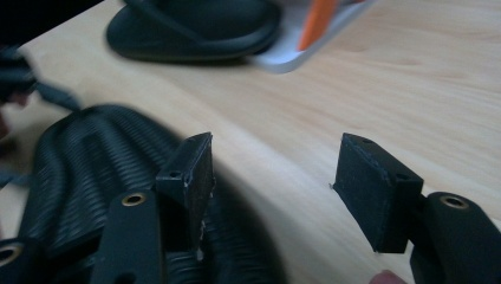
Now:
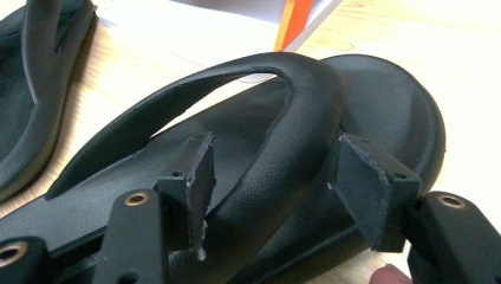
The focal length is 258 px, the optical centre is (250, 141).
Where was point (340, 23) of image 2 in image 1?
[358, 29]
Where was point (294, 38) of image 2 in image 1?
[314, 40]
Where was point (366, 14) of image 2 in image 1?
[383, 23]
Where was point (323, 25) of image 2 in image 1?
[343, 30]
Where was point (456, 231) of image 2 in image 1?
on the gripper
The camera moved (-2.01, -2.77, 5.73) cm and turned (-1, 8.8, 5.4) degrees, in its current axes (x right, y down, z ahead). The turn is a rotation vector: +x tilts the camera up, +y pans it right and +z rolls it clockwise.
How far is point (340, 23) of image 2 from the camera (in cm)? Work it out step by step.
In image 1: (358, 29)
Lens distortion: small
Without the rotation = (358, 29) rotated by (1, -8.8, -5.4) degrees = (304, 22)
Parallax in x = 304 - 340 = -36 px
Pixels from centre = 304 - 250 = 54 px
Depth = (focal length * move right - pixels from centre * move ahead) / parallax = (258 * (-2.01) - 54 * 5.73) / (-36) = (-518.58 - 309.42) / (-36) = -828 / (-36) = 23.0 cm
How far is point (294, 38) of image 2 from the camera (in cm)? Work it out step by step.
In image 1: (314, 40)
Lens distortion: small
Without the rotation = (314, 40) rotated by (1, -8.8, -5.4) degrees = (264, 33)
Parallax in x = 264 - 294 = -30 px
Pixels from centre = 264 - 250 = 14 px
Depth = (focal length * move right - pixels from centre * move ahead) / parallax = (258 * (-2.01) - 14 * 5.73) / (-30) = (-518.58 - 80.22) / (-30) = -598.8 / (-30) = 20.0 cm
